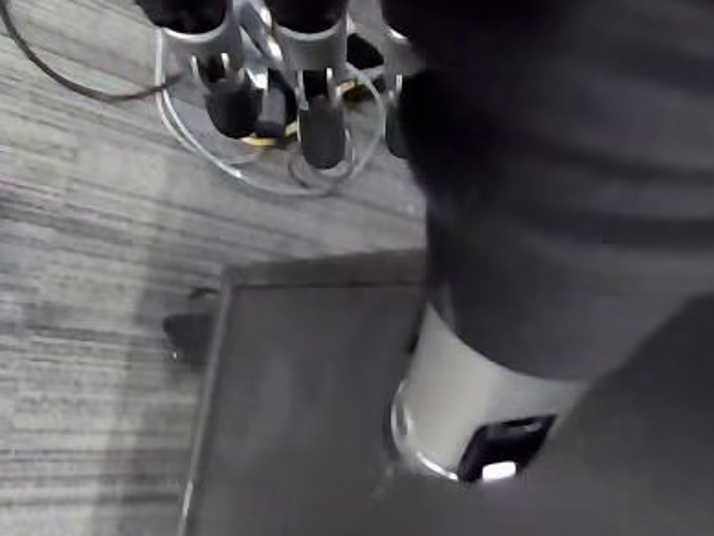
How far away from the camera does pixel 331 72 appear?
0.154 m

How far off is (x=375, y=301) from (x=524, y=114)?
198mm

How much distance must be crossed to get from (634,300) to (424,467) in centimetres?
6.3

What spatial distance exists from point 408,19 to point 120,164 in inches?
22.49

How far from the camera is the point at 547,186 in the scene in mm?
57

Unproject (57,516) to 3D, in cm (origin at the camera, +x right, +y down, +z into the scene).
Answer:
(-27.4, 22.7, 53.8)

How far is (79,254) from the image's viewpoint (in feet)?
1.804

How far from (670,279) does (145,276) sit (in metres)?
0.580

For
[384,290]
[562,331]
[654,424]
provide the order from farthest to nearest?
[384,290]
[654,424]
[562,331]

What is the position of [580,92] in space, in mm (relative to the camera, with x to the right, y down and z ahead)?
(20, -15, 46)

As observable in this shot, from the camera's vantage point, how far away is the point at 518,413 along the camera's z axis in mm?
91

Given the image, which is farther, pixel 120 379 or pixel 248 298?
pixel 120 379

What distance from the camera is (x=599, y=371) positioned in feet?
0.263

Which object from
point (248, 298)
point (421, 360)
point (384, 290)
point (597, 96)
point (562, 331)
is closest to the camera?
point (597, 96)

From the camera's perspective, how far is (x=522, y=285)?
6.7cm

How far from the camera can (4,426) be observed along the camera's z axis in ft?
1.695

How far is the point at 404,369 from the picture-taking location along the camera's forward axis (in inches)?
8.69

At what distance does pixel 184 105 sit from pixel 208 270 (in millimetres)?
184

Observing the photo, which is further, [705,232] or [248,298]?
[248,298]

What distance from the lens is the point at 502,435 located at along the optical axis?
98mm

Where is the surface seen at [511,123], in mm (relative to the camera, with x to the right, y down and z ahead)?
(15, -14, 53)

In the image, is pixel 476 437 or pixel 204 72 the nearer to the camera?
pixel 476 437

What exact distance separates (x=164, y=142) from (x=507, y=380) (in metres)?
0.582
